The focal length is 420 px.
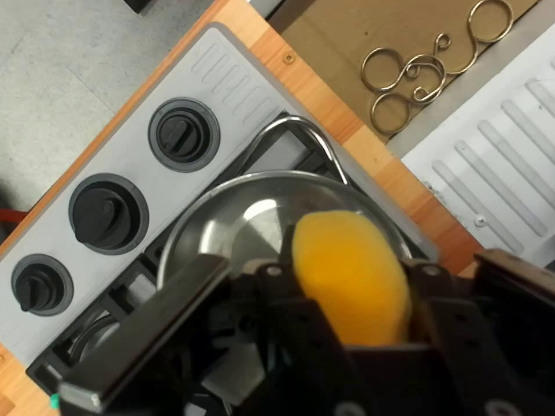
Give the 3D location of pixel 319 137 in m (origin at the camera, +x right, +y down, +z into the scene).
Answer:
(0.026, -0.044, 0.267)

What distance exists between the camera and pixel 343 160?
275 millimetres

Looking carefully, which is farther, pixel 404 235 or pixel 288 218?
pixel 404 235

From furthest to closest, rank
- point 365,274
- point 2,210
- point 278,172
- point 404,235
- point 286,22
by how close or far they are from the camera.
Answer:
point 2,210, point 286,22, point 404,235, point 278,172, point 365,274

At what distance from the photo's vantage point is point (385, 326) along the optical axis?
123mm

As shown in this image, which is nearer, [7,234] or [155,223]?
[155,223]

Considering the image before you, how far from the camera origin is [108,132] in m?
0.291

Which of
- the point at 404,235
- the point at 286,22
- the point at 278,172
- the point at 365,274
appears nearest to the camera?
the point at 365,274

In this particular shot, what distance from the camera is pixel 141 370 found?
0.296 ft

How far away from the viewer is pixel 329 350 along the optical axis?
86 mm

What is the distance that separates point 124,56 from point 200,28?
627 millimetres

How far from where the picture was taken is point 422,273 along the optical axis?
5.39 inches

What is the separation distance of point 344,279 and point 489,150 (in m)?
0.202

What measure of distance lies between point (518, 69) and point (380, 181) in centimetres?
10.9

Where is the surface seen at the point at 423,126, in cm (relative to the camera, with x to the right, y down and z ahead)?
(10.7, -6.0, 32.0)

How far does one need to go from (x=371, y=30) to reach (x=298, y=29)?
6.1 cm

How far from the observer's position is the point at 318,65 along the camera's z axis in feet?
1.185

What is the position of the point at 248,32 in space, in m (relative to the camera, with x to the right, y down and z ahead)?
(-0.019, -0.116, 0.279)

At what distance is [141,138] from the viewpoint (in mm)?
280

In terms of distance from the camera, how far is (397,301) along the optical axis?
0.421 feet

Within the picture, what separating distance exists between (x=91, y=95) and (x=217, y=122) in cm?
68.2

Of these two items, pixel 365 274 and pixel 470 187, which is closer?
pixel 365 274

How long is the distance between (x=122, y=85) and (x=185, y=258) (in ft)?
2.398
